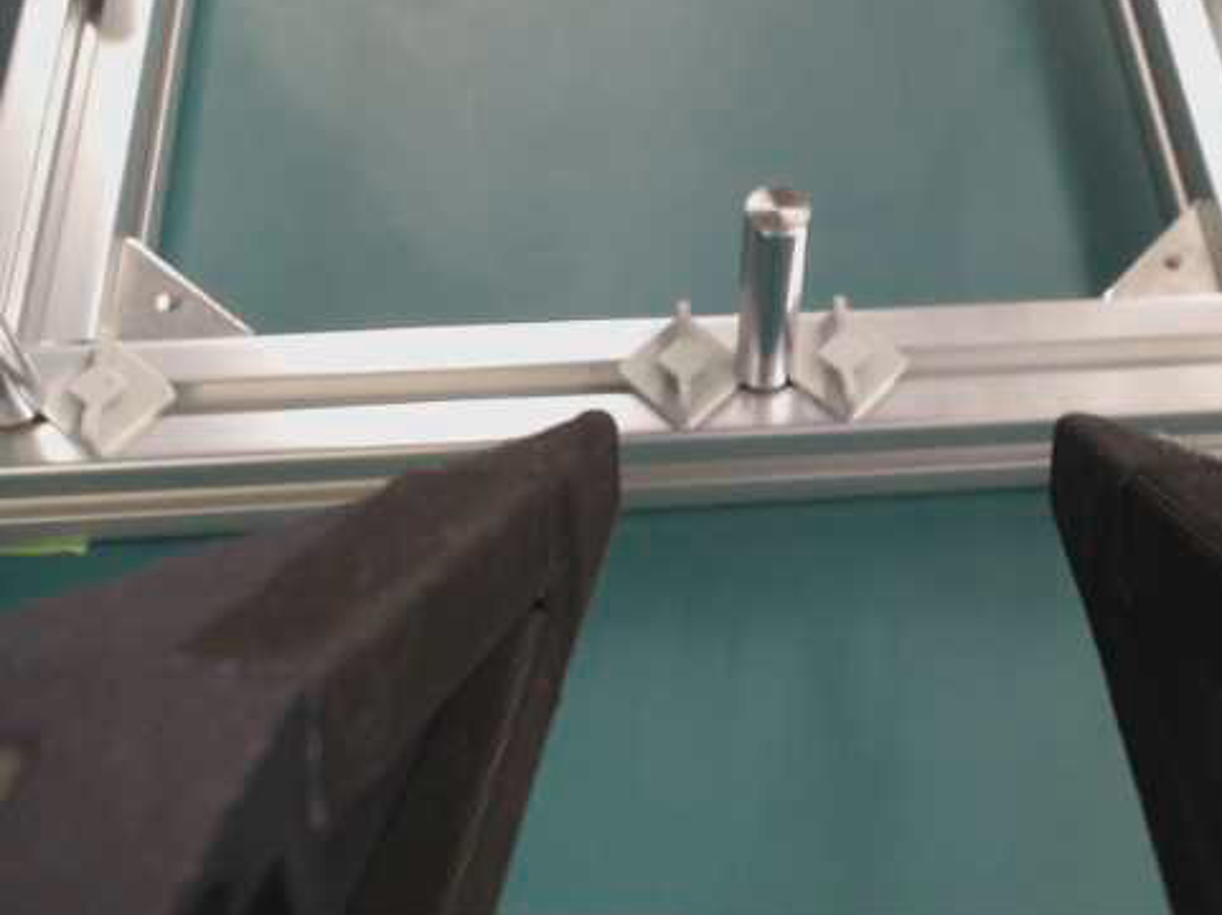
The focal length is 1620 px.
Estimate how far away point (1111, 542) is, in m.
0.142
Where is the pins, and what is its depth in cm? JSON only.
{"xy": [768, 283], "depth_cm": 30.0}
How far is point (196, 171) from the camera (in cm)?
38.9
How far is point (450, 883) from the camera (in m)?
0.124
